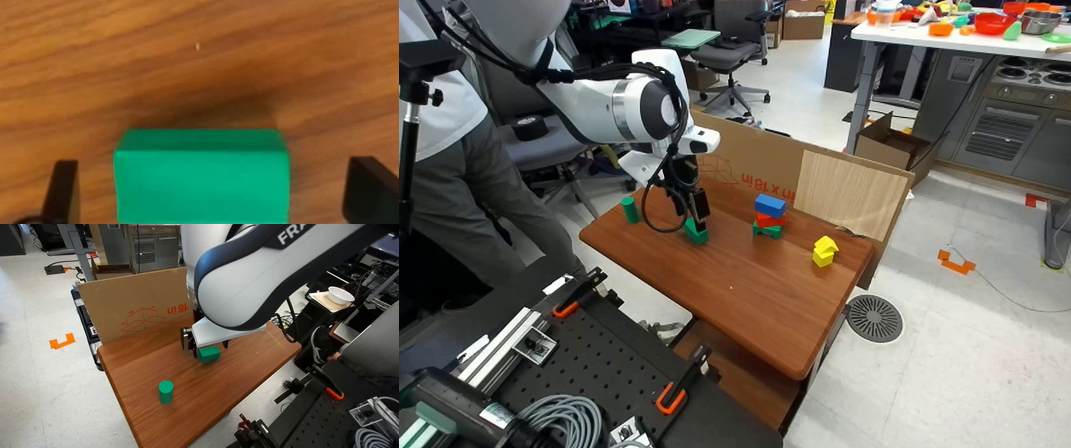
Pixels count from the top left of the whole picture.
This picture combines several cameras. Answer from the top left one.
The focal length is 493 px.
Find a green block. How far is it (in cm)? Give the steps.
Position in the image: (201, 187)
Endpoints: (114, 179), (289, 179)
Size in the image = 289 - 114 = 175 px
Real size ≈ 5.9 cm
Depth = focal length × real size / size in the image = 493 × 5.9 / 175 = 16.6 cm
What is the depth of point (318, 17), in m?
0.177
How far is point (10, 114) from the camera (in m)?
0.210
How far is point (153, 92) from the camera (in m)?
0.195
